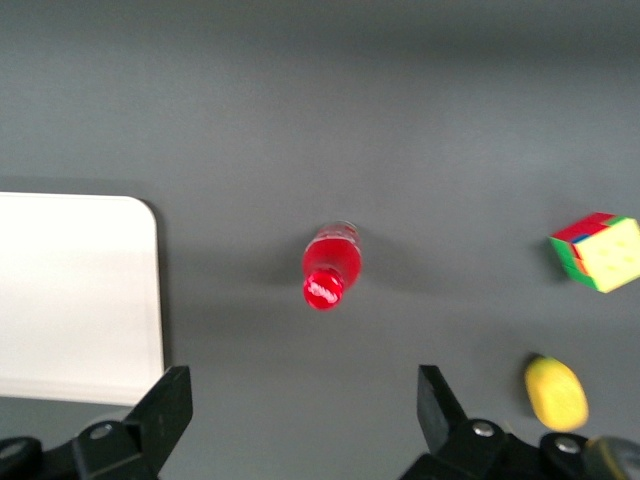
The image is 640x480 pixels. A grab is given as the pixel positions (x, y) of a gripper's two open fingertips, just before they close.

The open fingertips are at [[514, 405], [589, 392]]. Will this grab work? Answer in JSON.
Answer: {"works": true}

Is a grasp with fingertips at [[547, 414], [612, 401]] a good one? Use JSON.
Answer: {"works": false, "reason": "finger_hits_object"}

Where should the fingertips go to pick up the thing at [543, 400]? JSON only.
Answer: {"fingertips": [[527, 414], [575, 364]]}

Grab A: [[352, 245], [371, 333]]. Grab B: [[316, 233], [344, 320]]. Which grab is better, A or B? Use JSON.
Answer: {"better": "B", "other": "slips"}

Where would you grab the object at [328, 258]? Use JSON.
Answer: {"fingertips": [[291, 264], [363, 277]]}

